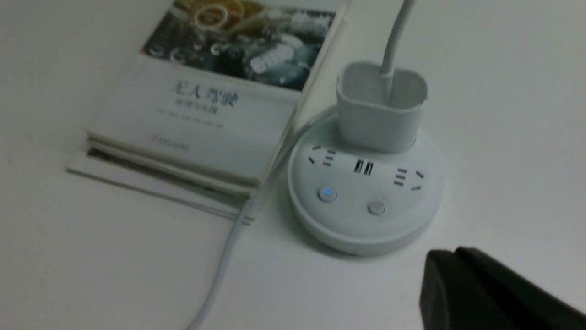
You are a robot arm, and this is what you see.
Query: I want to know how far the point at (378, 90) is from the camera. Give it in mm.
Result: The distance from the camera to the point at (378, 90) is 342 mm.
Query: From the camera, how far is the point at (92, 61), in mm?
Result: The distance between the lens and the point at (92, 61) is 503 mm.
Query: Distance from the point at (378, 90) to the point at (252, 91), in mm?
Result: The straight-line distance between the point at (252, 91) and the point at (378, 90) is 129 mm.
Query: The point at (517, 17) and the point at (90, 269): which one is nearer to the camera?
Result: The point at (517, 17) and the point at (90, 269) differ in depth, and the closer of them is the point at (90, 269).
Query: I'd like the distance from the camera to the point at (299, 104). Give it in mm.
Result: Measured from the camera, the point at (299, 104) is 400 mm away.
Query: How far is the point at (299, 104) to the point at (92, 61), in mm?
Result: The actual distance between the point at (299, 104) and the point at (92, 61) is close to 279 mm.
Query: Is the point at (308, 34) less than 300 mm out from the lens? Yes or no?
Result: no
Query: the depth at the point at (252, 91), in mm?
Result: The z-distance from the camera to the point at (252, 91) is 405 mm.
